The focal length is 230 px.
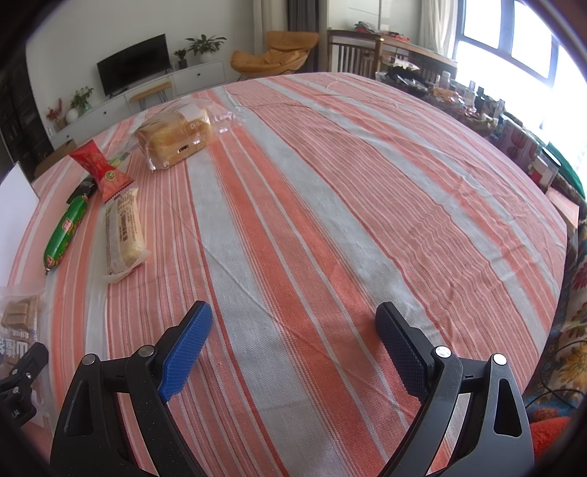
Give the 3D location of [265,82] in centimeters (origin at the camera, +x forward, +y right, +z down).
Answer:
(42.8, -5.9, -37.1)

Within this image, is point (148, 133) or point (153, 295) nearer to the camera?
point (153, 295)

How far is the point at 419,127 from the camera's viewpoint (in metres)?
0.275

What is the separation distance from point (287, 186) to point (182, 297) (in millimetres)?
116

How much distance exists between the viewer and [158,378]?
57 mm

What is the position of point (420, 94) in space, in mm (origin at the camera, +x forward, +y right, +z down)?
(541, 436, -495)

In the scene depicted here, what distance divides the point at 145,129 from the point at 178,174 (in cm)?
7.1

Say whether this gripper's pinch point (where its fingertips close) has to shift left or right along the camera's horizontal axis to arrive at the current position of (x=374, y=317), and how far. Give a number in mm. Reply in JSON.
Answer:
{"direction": "right", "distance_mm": 45}

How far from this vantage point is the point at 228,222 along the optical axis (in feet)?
0.519

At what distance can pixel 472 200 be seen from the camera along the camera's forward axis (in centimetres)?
17.3

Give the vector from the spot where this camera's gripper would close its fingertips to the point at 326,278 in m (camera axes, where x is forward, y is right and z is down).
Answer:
(0.000, 0.020, -0.016)

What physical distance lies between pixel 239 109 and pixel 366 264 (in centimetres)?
31.0

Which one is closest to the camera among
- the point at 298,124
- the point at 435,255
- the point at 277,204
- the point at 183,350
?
the point at 183,350

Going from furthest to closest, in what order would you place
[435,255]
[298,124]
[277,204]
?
[298,124]
[277,204]
[435,255]

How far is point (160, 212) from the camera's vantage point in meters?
0.169

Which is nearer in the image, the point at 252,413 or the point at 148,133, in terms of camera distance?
the point at 252,413

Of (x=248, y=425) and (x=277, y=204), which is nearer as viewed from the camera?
(x=248, y=425)

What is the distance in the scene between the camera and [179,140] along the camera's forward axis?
0.618ft

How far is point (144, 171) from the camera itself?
214 mm

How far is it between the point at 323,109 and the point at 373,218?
23.3cm

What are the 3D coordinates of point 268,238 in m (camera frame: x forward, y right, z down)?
(0.149, -0.015, -0.003)

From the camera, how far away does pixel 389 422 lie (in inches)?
3.03

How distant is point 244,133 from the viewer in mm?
248

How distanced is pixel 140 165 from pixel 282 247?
22.0 cm

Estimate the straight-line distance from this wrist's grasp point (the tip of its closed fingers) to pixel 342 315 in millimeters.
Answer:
30

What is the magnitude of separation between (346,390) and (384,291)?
0.061m

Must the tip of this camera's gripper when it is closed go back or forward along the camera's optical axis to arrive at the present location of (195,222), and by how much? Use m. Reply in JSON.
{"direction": "forward", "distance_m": 0.030}
